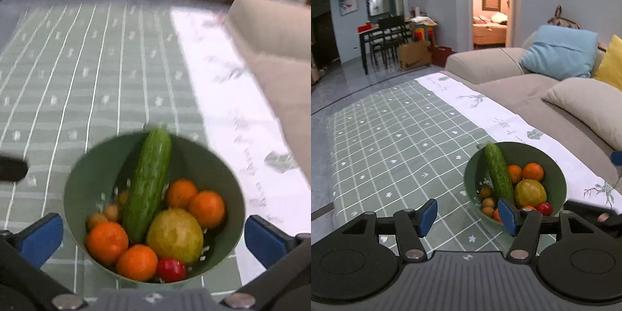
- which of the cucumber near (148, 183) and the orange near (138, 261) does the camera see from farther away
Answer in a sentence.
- Measured from the camera, the farther of the cucumber near (148, 183) and the orange near (138, 261) is the cucumber.
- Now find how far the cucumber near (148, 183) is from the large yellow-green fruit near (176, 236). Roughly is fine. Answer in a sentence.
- The direct distance between the large yellow-green fruit near (176, 236) and the cucumber near (148, 183) works out to 7cm.
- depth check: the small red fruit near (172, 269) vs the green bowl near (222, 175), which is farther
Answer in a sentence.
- Between the small red fruit near (172, 269) and the green bowl near (222, 175), the greater distance from the camera belongs to the green bowl.
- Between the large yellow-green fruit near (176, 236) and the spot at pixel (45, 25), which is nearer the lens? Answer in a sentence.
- Out of the spot at pixel (45, 25) and the large yellow-green fruit near (176, 236), closest to the camera is the large yellow-green fruit near (176, 236).
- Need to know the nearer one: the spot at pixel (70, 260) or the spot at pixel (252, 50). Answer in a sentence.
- For the spot at pixel (70, 260) versus the spot at pixel (252, 50), closer to the camera is the spot at pixel (70, 260).
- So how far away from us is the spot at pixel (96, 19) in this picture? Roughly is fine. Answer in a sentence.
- The range from the camera to the spot at pixel (96, 19) is 78cm.
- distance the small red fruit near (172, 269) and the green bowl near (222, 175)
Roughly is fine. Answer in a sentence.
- The small red fruit near (172, 269) and the green bowl near (222, 175) are 13cm apart.
